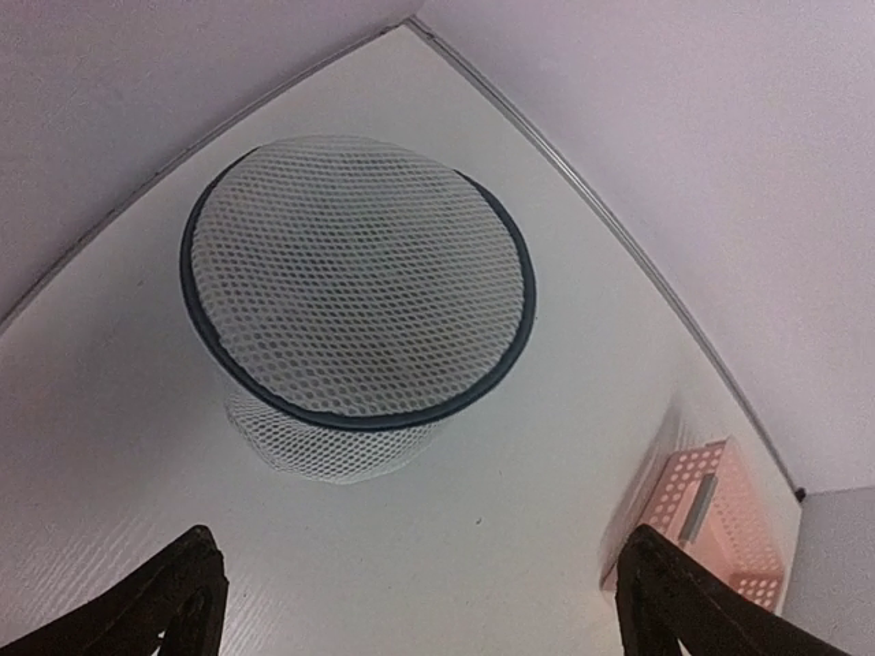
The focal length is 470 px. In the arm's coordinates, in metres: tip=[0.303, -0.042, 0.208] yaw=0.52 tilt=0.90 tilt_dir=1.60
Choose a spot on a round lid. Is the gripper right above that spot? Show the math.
Round lid: at (360, 279)
Spot straight below the gripper: (253, 496)
Offset right in the image ≈ 0.018 m
Offset up in the image ≈ 0.102 m
Image right, in the arm's axes = (cos(yaw), sin(yaw)) = (cos(0.52), sin(0.52)) = (0.868, 0.497)
Image up, in the arm's axes = (-sin(yaw), cos(yaw)) = (-0.497, 0.868)
Move = offset right × image right + offset up × image up = 0.018 × (0.868, 0.497) + 0.102 × (-0.497, 0.868) = (-0.035, 0.097) m
New position = tip + move = (0.303, -0.042) + (-0.035, 0.097) = (0.268, 0.055) m
Length of the move = √((-0.035)² + 0.097²) = 0.103 m
Lined up (within 0.02 m)? 0.103 ≥ 0.02, so no
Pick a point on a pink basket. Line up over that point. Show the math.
Pink basket: at (703, 504)
Spot straight below the gripper: (253, 496)
Offset right in the image ≈ 0.364 m
Offset up in the image ≈ -0.028 m
Image right, in the arm's axes = (cos(yaw), sin(yaw)) = (cos(0.52), sin(0.52)) = (0.868, 0.497)
Image up, in the arm's axes = (-sin(yaw), cos(yaw)) = (-0.497, 0.868)
Move = offset right × image right + offset up × image up = 0.364 × (0.868, 0.497) + (-0.028) × (-0.497, 0.868) = (0.330, 0.157) m
New position = tip + move = (0.303, -0.042) + (0.330, 0.157) = (0.633, 0.115) m
Length of the move = √(0.330² + 0.157²) = 0.365 m
Lined up already (within 0.02 m)? 0.365 ≥ 0.02, so no
